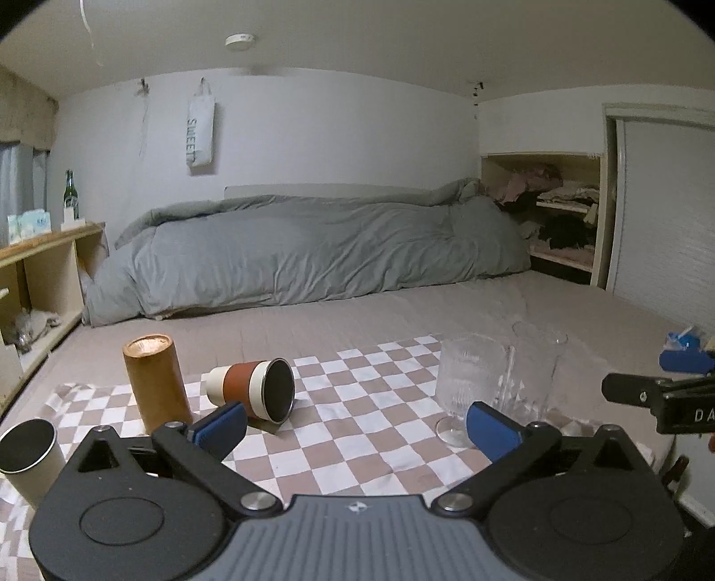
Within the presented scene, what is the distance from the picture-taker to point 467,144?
1609 mm

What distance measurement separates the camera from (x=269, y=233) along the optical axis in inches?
44.80

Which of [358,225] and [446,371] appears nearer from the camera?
[446,371]

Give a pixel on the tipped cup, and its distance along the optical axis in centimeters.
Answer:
(253,390), 37.3 centimeters

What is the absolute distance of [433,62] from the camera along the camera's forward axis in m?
1.10

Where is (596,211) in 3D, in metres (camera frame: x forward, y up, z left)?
(1.105, 0.490, -1.031)

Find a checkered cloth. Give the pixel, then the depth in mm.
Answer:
(339, 429), 400 mm

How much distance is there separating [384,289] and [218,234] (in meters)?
0.63

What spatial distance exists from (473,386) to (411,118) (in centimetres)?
157.0

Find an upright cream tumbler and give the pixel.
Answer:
(29, 461)

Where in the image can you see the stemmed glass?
(468, 384)

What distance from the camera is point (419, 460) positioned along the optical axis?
349 millimetres

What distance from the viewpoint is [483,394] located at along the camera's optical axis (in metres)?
0.35

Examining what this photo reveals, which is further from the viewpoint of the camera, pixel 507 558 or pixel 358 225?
pixel 358 225

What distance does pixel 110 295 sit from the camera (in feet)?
2.70

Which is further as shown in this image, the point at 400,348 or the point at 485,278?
the point at 485,278

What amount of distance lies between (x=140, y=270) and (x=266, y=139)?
778mm

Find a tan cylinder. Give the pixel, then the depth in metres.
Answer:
(153,384), 0.334 metres

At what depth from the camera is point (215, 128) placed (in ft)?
3.74

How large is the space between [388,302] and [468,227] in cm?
68.3

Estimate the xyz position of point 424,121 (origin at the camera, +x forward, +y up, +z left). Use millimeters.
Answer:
(1473, 1052, -348)

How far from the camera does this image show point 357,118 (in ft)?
4.43
